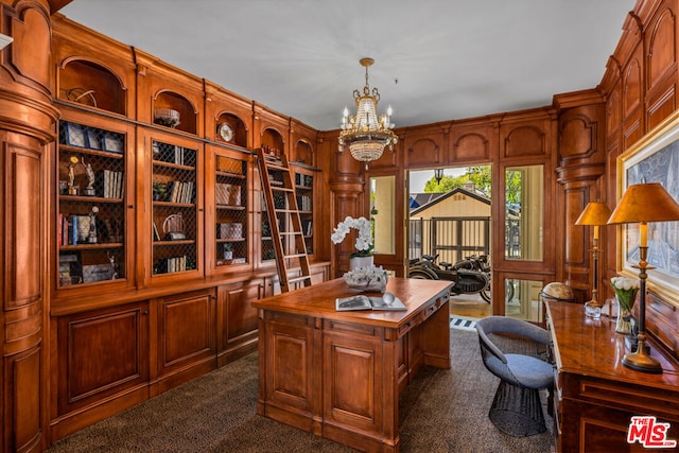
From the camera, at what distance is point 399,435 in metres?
2.41

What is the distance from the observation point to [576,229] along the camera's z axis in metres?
4.19

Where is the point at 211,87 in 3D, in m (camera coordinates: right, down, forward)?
(-1.36, -1.48, 3.77)

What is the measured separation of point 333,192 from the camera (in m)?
5.65

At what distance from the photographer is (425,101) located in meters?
4.25

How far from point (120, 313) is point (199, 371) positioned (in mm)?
1050

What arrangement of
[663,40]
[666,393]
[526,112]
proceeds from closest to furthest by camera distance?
[666,393] → [663,40] → [526,112]

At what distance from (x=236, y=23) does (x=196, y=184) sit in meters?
1.65

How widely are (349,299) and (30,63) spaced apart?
242 cm

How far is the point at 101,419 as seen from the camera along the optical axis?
2.65m

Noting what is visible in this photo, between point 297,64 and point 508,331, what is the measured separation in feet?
9.55

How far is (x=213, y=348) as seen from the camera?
3.58m

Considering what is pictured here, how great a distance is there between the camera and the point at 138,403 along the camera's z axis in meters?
2.88

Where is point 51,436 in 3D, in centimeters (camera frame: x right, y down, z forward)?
(-193, 141, 238)

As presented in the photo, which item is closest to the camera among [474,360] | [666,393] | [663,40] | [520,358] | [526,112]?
[666,393]

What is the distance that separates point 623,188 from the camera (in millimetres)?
2867

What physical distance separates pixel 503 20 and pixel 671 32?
964mm

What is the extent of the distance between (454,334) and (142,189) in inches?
158

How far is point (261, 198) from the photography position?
176 inches

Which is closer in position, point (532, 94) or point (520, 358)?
point (520, 358)

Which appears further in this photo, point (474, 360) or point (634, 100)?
point (474, 360)

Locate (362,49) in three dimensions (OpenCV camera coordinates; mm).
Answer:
(191, -1483, 2971)

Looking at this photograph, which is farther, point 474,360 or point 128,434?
point 474,360
